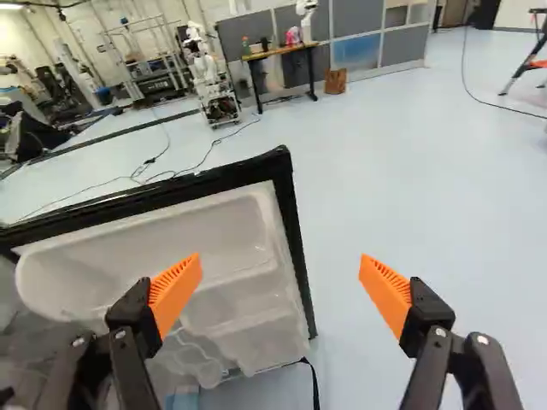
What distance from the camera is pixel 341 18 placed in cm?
297.9

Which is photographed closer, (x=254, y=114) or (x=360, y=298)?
(x=360, y=298)

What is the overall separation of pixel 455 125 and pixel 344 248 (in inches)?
73.51

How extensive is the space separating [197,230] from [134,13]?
721.4cm

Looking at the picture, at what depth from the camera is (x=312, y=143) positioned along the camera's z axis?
2.144m

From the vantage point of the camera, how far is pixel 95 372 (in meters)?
0.100

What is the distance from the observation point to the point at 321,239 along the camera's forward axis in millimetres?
1193

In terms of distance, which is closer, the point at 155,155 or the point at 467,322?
the point at 467,322

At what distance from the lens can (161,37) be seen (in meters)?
4.850

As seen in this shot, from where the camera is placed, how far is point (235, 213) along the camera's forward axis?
1.074 ft

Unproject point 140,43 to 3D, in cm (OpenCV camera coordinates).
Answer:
(-344.0, -414.9, 485.7)

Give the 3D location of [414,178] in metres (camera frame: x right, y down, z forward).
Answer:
(0.965, -0.247, 1.474)

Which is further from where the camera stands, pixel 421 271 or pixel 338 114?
pixel 338 114

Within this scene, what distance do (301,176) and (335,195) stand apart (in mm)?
382

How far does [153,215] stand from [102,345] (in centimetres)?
23.1

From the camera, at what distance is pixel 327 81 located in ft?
10.565

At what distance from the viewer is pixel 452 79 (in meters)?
2.876

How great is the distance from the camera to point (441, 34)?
17.536ft

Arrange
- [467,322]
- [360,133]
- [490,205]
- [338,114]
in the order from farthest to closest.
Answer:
[338,114]
[360,133]
[490,205]
[467,322]

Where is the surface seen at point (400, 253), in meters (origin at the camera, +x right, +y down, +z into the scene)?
(0.617, 0.210, 1.060)

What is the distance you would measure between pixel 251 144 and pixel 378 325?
2.141 meters

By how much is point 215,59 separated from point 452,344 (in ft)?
11.698

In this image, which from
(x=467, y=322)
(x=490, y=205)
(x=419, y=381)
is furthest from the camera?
(x=490, y=205)
